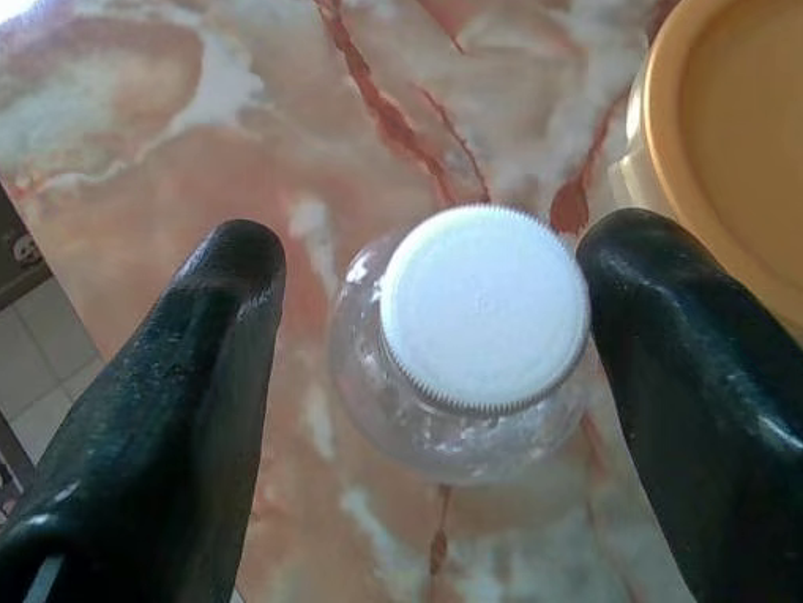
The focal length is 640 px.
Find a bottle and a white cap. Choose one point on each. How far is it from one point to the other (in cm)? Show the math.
Bottle: at (461, 318), depth ~ 8.2 cm
White cap: at (483, 288), depth ~ 8.3 cm
Offset in the image plane ~ 0.5 cm
Depth offset = 8.3 - 8.2 = 0.1 cm
Distance = sqrt(offset in the image plane**2 + depth offset**2) = sqrt(0.5**2 + 0.1**2) = 0.5 cm
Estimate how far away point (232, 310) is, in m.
0.077
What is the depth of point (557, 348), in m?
0.080
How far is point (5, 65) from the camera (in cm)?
25.9
